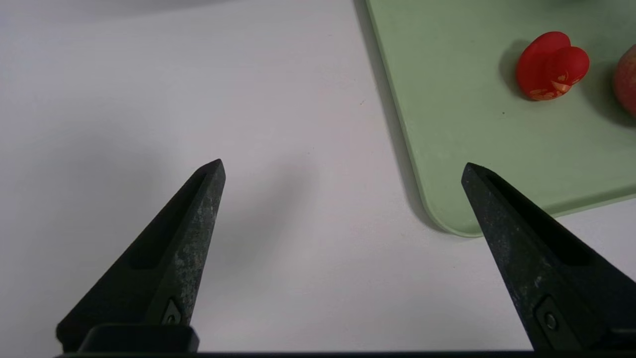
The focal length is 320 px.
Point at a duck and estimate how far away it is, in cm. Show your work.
Location: (553, 65)
Opposite edges: (528, 46), (570, 88)
Span in the image = √((570 − 528)² + (88 − 46)²) = 59 px
True span ≈ 4.5 cm
Depth = focal length × true span / span in the image = 320 × 4.5 / 59 = 24.4 cm
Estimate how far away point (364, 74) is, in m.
0.253
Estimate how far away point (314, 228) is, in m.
0.230
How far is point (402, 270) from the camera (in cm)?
22.9
